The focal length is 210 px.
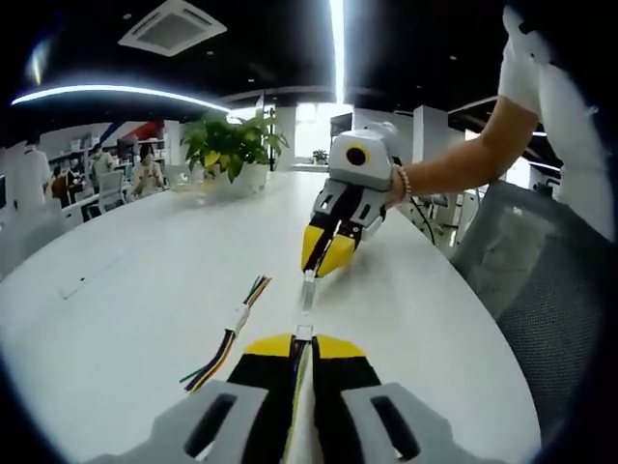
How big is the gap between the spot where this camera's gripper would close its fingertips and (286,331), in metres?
0.05

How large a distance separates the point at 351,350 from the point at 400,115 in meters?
6.13

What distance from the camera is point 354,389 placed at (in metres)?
0.06

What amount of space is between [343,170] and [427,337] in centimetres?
20.4

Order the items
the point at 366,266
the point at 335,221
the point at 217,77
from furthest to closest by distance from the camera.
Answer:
the point at 217,77, the point at 366,266, the point at 335,221

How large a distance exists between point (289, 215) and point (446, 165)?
1.185 feet

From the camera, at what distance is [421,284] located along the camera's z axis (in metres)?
0.23

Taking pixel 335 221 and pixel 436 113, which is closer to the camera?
pixel 335 221

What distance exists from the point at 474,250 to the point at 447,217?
337.0cm

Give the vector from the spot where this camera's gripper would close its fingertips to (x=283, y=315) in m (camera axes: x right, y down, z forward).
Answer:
(-0.019, 0.021, 0.061)

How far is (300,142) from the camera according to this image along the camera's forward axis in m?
5.01

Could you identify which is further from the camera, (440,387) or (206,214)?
(206,214)

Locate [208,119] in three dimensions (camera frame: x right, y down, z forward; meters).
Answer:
(-0.328, -0.407, 0.538)

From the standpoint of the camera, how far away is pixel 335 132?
2.84 meters

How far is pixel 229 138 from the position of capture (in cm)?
55.8

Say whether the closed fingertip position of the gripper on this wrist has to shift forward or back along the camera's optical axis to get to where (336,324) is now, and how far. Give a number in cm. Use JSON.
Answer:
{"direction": "forward", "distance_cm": 5.2}

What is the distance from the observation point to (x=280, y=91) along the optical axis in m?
4.24

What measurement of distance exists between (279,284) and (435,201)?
2949 millimetres

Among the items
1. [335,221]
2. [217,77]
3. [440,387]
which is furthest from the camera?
[217,77]

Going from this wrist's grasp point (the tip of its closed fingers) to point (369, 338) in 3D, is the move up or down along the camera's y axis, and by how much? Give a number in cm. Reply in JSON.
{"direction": "down", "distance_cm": 3.5}

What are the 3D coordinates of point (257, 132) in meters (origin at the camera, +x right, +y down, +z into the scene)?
(-0.157, -0.349, 0.582)

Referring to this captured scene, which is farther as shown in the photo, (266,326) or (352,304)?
(352,304)

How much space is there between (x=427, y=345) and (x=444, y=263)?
0.20m

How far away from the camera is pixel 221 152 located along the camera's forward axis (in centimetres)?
54.8

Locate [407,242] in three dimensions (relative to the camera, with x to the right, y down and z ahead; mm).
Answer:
(198, 3, 361)

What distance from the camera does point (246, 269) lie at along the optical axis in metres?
0.26

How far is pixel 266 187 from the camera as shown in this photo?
36.13 inches
